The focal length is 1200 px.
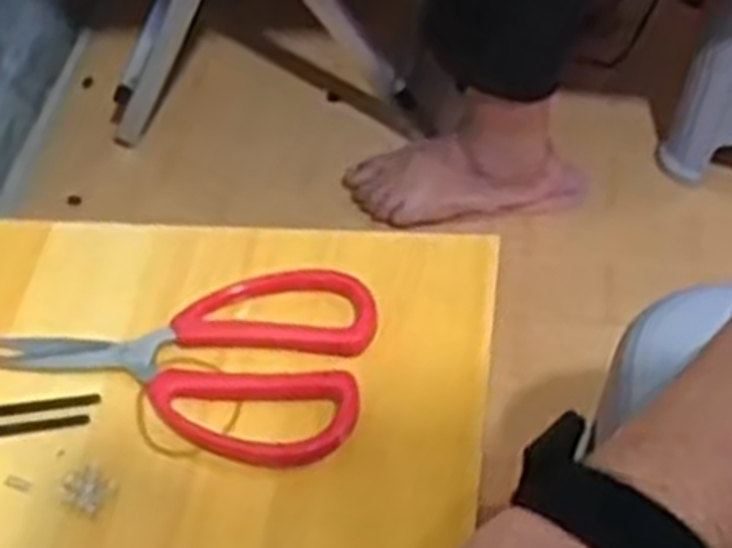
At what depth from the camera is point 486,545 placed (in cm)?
31.3

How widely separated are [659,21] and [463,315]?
108.7cm

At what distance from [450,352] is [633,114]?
39.85 inches

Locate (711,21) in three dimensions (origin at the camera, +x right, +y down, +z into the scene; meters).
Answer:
(0.426, -0.309, 1.514)

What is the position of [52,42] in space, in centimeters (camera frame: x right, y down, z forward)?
(-38.9, -28.6, 151.9)

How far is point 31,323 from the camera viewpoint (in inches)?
20.49

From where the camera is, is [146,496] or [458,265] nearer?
[146,496]

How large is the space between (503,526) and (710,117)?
3.449 ft

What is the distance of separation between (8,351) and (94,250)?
2.63 inches

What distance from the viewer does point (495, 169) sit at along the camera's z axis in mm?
1274

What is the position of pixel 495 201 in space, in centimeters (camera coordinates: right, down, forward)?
(13.7, -7.5, 127.7)

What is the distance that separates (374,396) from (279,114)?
103.0 cm

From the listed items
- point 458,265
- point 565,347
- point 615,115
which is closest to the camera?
point 458,265

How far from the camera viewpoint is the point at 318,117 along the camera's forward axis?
147.7 centimetres

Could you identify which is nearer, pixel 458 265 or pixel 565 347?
pixel 458 265

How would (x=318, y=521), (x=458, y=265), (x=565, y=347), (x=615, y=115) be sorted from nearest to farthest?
(x=318, y=521), (x=458, y=265), (x=565, y=347), (x=615, y=115)

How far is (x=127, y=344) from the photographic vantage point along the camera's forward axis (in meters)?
0.502

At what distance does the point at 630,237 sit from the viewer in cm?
125.4

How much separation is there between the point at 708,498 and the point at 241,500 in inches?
7.89

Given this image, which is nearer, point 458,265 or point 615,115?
point 458,265

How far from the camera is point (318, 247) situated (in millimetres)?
544

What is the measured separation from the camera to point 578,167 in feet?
4.437

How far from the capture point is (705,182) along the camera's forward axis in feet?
4.304
